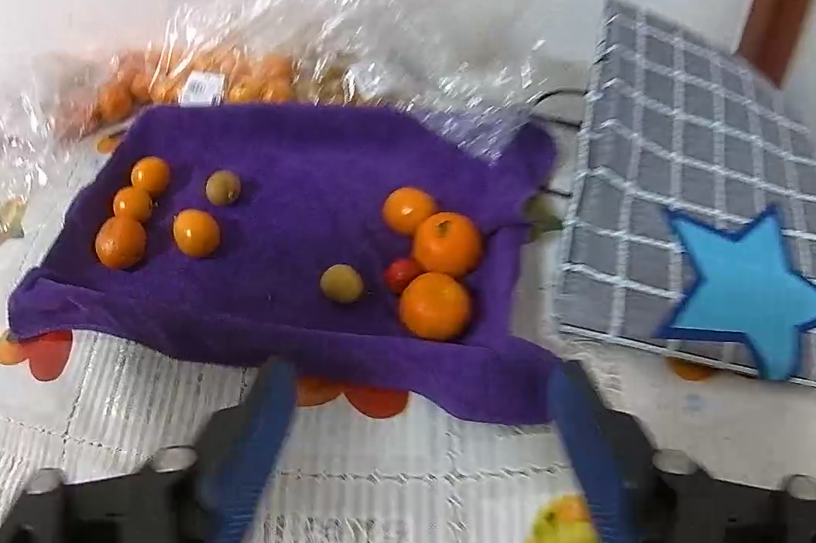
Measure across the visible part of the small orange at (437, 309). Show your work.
Physical span ≈ 4.0 cm
Endpoints: (408, 285), (463, 330)
Apparent span = √((463 - 408)² + (330 - 285)²) = 71 px
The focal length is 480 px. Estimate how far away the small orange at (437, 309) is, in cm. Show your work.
Depth = focal length · physical span / apparent span = 480 · 4.0 / 71 = 27.0 cm
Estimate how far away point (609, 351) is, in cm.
27.3
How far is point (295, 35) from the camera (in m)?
0.424
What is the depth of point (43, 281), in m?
0.258
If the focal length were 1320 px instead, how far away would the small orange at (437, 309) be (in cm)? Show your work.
Depth = focal length · physical span / apparent span = 1320 · 4.0 / 71 = 74.4 cm
